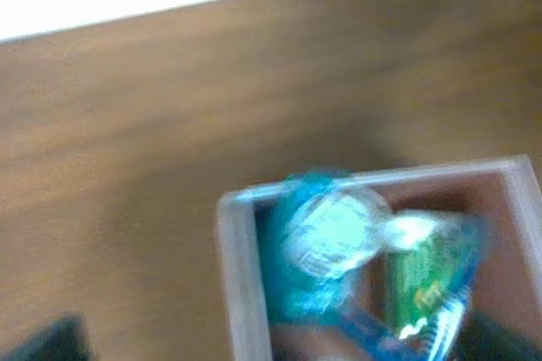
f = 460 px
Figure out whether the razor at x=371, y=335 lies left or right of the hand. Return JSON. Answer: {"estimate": "right"}
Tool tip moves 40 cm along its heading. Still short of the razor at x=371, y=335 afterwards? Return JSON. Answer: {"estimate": false}
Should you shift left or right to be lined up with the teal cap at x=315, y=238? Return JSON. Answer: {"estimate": "right"}
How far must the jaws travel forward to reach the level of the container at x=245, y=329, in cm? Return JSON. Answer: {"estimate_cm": 11.7}
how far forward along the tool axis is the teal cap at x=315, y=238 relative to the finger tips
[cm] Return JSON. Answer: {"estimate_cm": 7.4}
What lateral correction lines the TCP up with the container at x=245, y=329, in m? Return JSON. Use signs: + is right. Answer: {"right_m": -0.018}
